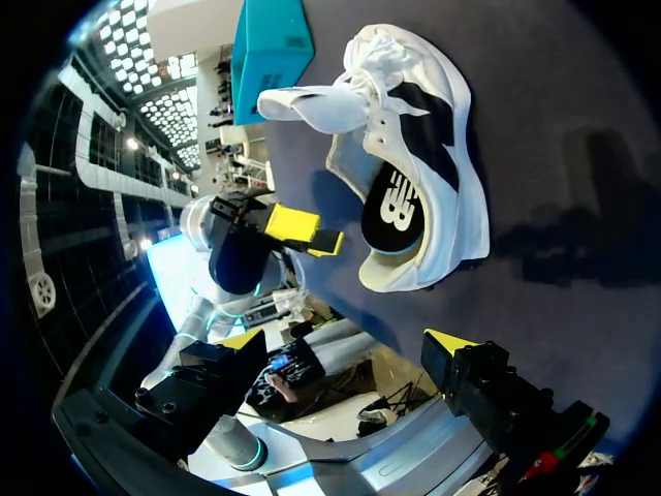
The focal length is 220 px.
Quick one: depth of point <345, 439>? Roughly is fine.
The camera is 73 inches from point <345, 439>.

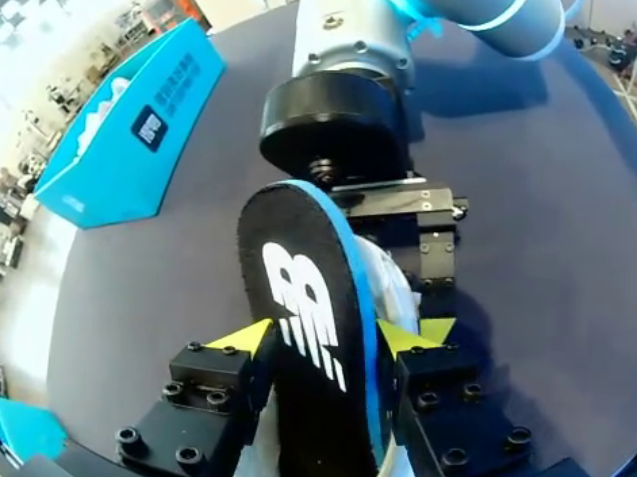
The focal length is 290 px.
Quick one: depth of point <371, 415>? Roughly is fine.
The camera is 4 inches from point <371, 415>.

